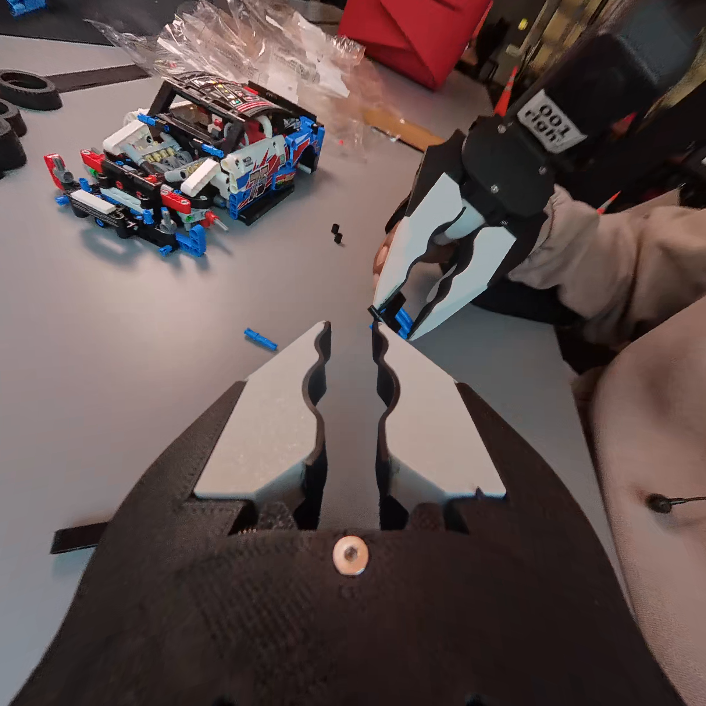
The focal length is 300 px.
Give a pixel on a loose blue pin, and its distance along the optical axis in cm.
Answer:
(260, 340), 20.2 cm

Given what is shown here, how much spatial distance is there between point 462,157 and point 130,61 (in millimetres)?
494

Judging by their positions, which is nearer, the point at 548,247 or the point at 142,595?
the point at 142,595

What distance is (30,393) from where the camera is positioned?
147 millimetres

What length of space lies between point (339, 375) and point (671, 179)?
1.821 m

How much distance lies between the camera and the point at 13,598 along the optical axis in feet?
0.356

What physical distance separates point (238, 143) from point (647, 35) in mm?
258

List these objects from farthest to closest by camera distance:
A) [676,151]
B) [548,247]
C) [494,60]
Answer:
[494,60] > [676,151] > [548,247]

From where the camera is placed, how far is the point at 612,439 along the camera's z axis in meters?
0.233

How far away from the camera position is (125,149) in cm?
22.3

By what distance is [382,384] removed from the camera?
10.7 centimetres

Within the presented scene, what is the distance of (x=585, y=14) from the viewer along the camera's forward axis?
4.085m

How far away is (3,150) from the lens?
214mm

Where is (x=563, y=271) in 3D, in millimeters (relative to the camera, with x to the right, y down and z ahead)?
(227, -88, 320)

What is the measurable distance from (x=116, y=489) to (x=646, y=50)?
301mm

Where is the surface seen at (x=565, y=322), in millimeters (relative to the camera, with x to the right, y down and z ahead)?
(252, -36, 352)

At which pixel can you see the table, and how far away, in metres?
(116, 382), 0.162 metres

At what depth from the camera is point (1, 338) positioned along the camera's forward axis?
156 millimetres

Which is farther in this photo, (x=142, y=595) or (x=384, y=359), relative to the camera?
(x=384, y=359)
